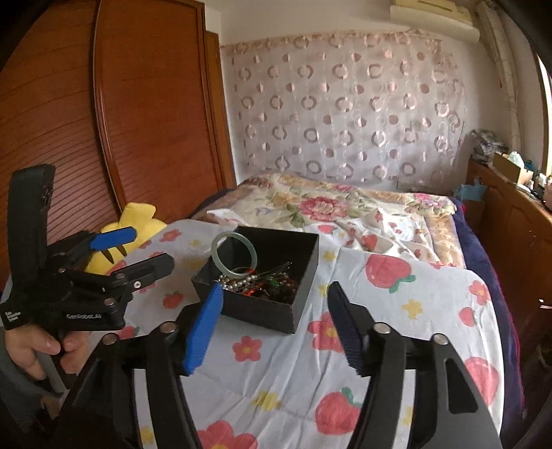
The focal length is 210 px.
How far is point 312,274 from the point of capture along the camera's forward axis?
0.909 ft

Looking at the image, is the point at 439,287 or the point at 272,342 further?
the point at 439,287

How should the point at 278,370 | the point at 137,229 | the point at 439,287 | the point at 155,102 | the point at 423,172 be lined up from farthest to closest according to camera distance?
the point at 423,172 > the point at 155,102 > the point at 137,229 > the point at 439,287 > the point at 278,370

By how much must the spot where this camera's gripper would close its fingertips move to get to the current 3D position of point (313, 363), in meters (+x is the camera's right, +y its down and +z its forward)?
(0.038, 0.100, 0.060)

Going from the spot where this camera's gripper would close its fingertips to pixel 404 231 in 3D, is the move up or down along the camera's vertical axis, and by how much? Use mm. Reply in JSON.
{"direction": "up", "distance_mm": 41}

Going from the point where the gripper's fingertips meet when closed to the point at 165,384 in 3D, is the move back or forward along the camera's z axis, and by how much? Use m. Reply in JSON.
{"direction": "back", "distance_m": 0.083}

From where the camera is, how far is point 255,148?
7.053ft

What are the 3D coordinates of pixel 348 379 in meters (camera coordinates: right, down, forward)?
(0.074, 0.147, 0.167)

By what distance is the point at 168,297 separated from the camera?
0.285m

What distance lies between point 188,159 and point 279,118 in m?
1.202

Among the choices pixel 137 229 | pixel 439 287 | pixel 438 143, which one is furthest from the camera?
pixel 438 143

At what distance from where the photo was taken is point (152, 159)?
0.852 meters

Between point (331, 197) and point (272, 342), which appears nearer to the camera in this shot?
point (272, 342)

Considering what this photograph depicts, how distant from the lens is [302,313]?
0.249 meters

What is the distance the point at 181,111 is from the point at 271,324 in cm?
115.9

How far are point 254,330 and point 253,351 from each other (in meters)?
0.028

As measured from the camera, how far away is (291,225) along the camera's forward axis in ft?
3.140

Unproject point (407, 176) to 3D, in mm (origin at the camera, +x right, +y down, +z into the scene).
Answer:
(1241, -528, 1670)

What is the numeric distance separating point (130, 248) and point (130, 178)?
35.7 cm

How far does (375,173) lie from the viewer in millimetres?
1802

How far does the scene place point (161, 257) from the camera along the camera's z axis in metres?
0.145

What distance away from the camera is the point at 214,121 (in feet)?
3.851

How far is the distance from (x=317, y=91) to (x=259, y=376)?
81.03 inches

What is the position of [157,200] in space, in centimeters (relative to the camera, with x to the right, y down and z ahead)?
(-57.9, -16.0, 93.0)

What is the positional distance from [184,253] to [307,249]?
0.235 m

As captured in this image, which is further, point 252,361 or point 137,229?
point 137,229

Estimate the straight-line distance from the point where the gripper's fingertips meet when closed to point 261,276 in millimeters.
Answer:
154
